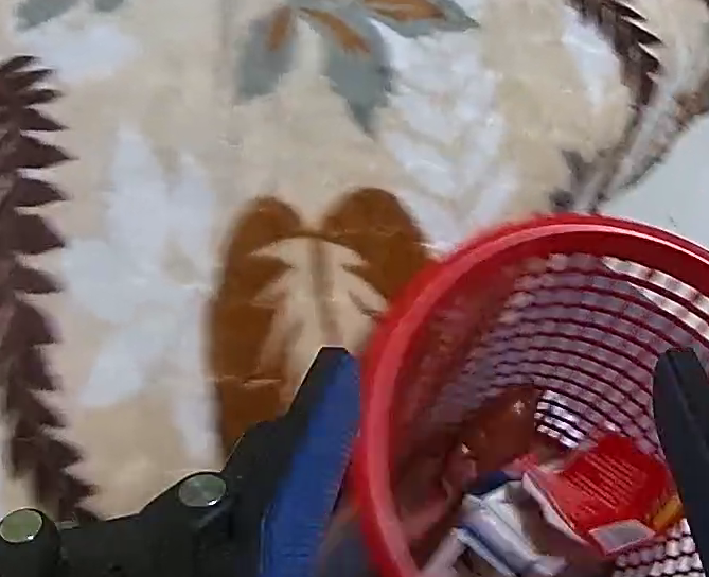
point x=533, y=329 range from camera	30.2 cm
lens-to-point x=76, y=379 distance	21.1 cm
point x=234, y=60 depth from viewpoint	29.0 cm
